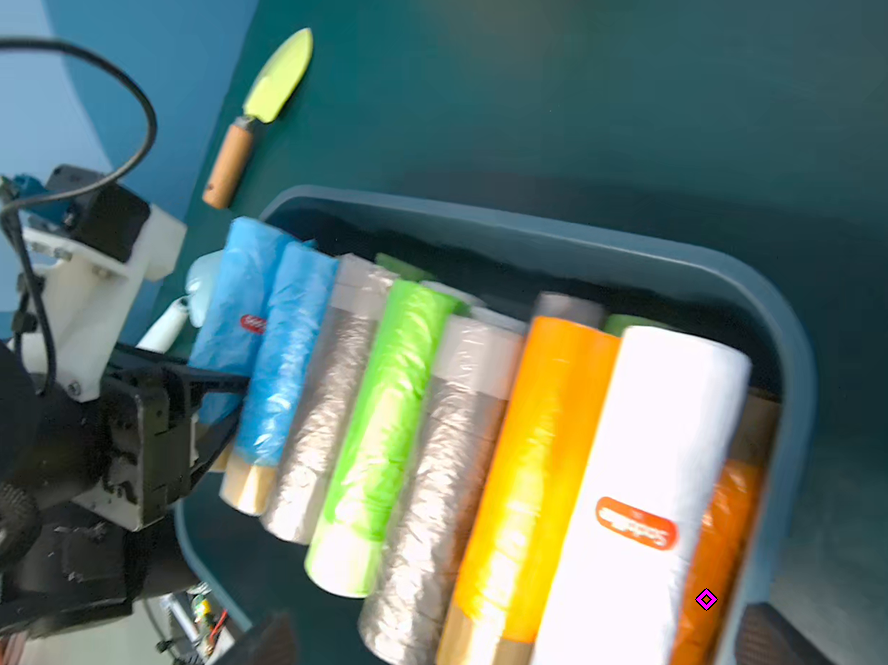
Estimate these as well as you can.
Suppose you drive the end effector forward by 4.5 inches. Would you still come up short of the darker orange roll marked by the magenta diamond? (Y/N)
N
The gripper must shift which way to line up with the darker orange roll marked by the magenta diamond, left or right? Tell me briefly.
Right, I think.
